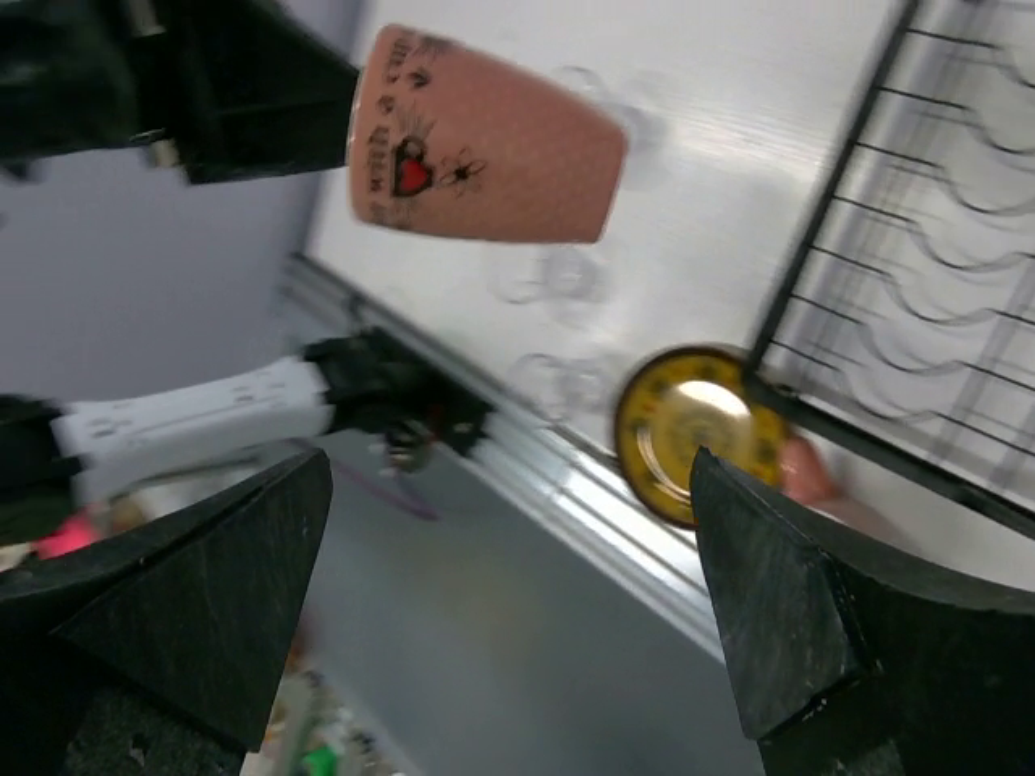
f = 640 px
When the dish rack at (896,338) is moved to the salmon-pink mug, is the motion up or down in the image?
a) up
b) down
a) up
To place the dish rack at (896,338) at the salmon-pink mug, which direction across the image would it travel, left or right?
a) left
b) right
a) left
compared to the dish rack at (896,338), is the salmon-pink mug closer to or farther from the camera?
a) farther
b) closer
b) closer
